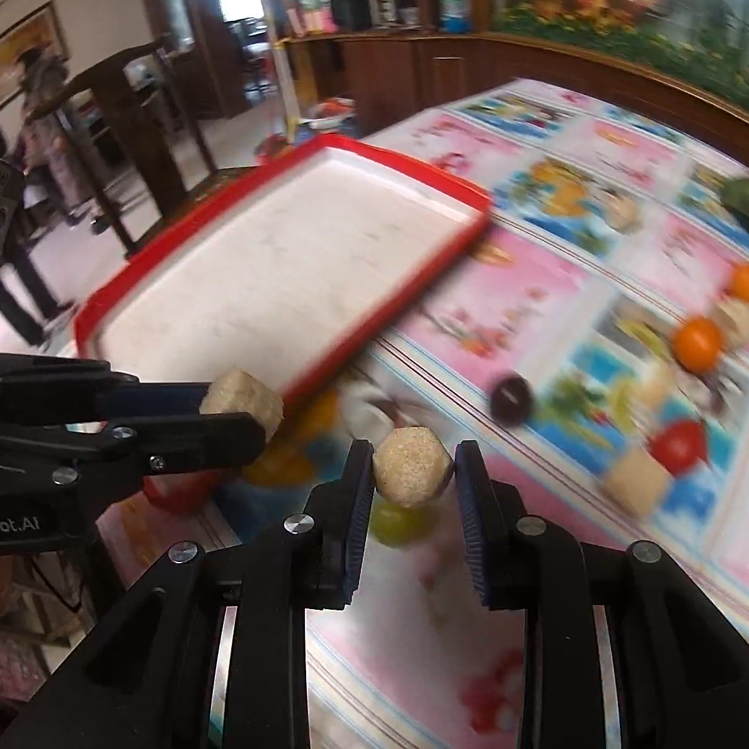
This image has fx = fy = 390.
How far off is the small red fruit at (679, 446) from the dark chair at (118, 138)?
113.3 cm

How wide do my fingers need to spread to hold the dark plum at (511, 395)?
2.3 cm

